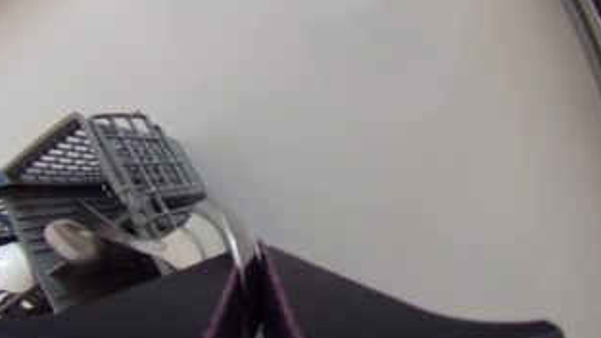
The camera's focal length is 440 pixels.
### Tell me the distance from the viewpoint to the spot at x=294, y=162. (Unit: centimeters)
about 29.9 cm

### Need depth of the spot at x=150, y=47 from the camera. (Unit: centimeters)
about 31.6 cm

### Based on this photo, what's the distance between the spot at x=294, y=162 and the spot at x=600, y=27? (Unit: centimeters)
about 23.5 cm

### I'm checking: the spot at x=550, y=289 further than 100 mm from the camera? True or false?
true

